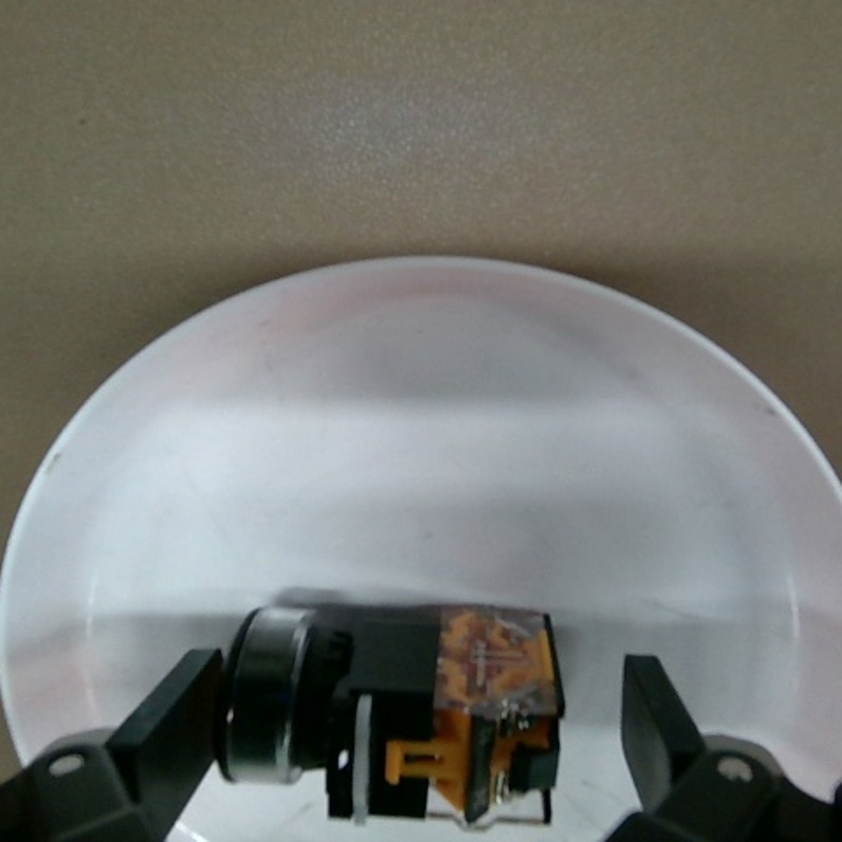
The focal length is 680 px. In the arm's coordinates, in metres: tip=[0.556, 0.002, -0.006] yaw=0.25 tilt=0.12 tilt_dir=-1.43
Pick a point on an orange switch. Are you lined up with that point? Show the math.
Orange switch: at (418, 709)
Spot straight below the gripper: (429, 671)
Offset right in the image ≈ 0.001 m
Offset up in the image ≈ 0.016 m, after correcting for the viewing angle (in raw pixels, the point is below the landing spot)
Image right, in the arm's axes = (cos(yaw), sin(yaw)) = (cos(0.25), sin(0.25)) = (0.969, 0.247)
Image up, in the arm's axes = (-sin(yaw), cos(yaw)) = (-0.247, 0.969)
Move = offset right × image right + offset up × image up = 0.001 × (0.969, 0.247) + 0.016 × (-0.247, 0.969) = (-0.003, 0.016) m
Target = tip + move = (0.556, 0.002) + (-0.003, 0.016) = (0.553, 0.018) m
Length of the move = √((-0.003)² + 0.016²) = 0.016 m
Lined up (within 0.02 m)? 0.016 < 0.02, so yes
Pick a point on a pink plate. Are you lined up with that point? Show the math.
Pink plate: at (435, 437)
Spot straight below the gripper: (429, 671)
Offset right in the image ≈ 0.003 m
Offset up in the image ≈ 0.060 m
Image right, in the arm's axes = (cos(yaw), sin(yaw)) = (cos(0.25), sin(0.25)) = (0.969, 0.247)
Image up, in the arm's axes = (-sin(yaw), cos(yaw)) = (-0.247, 0.969)
Move = offset right × image right + offset up × image up = 0.003 × (0.969, 0.247) + 0.060 × (-0.247, 0.969) = (-0.012, 0.059) m
Target = tip + move = (0.556, 0.002) + (-0.012, 0.059) = (0.544, 0.061) m
Length of the move = √((-0.012)² + 0.059²) = 0.060 m
Lined up (within 0.02 m)? 0.060 ≥ 0.02, so no
